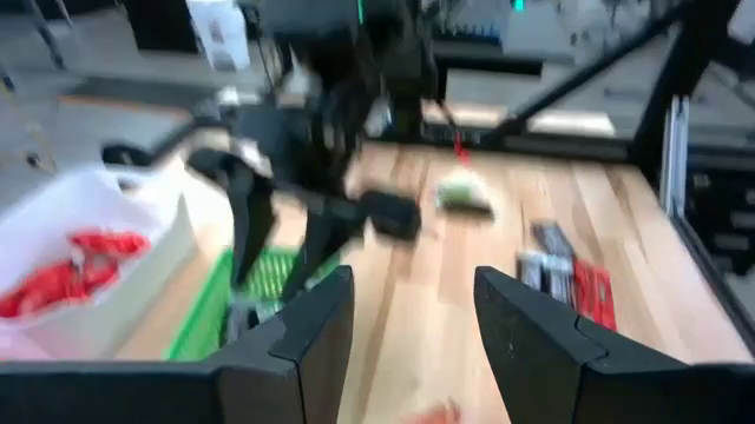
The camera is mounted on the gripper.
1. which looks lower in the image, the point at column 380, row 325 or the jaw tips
the point at column 380, row 325
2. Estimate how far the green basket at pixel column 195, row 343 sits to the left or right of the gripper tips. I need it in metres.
left by 0.157 metres
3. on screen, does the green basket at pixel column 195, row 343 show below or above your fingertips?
below
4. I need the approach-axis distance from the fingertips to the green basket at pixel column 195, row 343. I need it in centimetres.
14.9 centimetres
